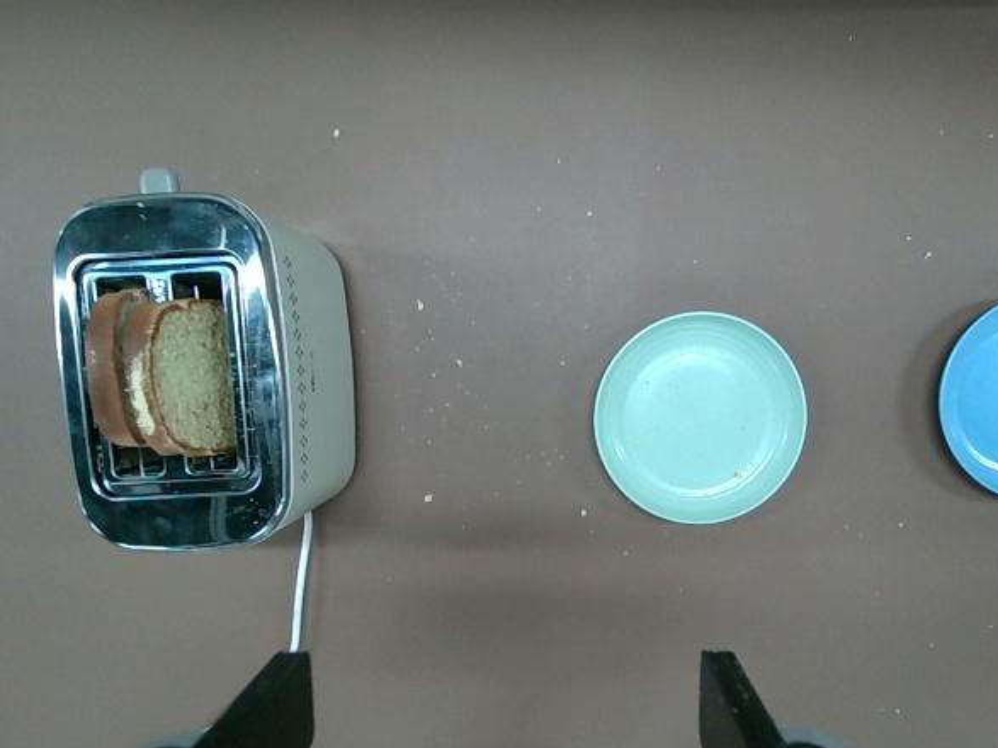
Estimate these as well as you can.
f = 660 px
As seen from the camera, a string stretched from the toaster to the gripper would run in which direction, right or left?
Right.
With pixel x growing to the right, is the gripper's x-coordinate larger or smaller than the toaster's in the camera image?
Larger.
